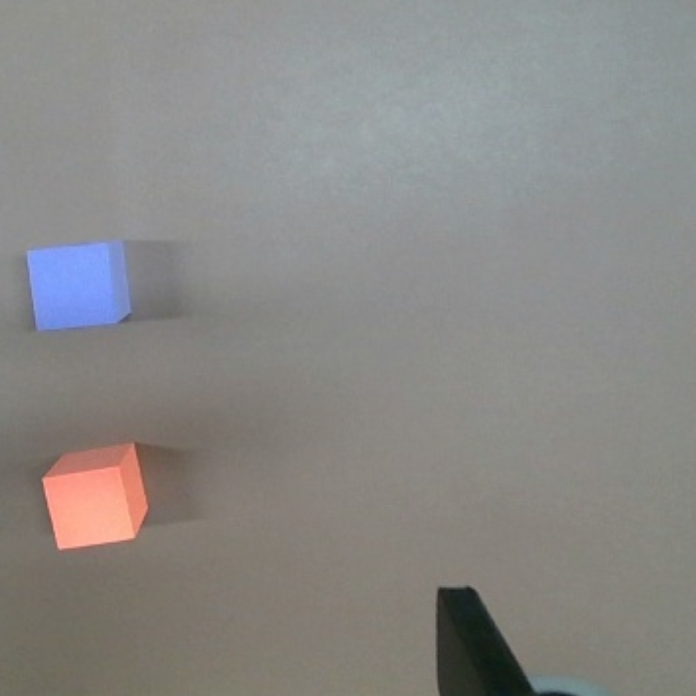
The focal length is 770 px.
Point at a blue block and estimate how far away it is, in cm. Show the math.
Location: (75, 280)
Edge pixels: (75, 244), (83, 326)
Size in pixels = √((83 − 75)² + (326 − 244)²) = 82 px
Actual size ≈ 6.1 cm
Depth = focal length × actual size / size in pixels = 770 × 6.1 / 82 = 57.3 cm
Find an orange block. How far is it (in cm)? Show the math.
Location: (93, 487)
Edge pixels: (87, 450), (103, 543)
Size in pixels = √((103 − 87)² + (543 − 450)²) = 94 px
Actual size ≈ 7.7 cm
Depth = focal length × actual size / size in pixels = 770 × 7.7 / 94 = 63.1 cm
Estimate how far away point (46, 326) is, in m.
0.570
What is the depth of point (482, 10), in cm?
57.5
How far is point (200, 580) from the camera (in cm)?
66.9
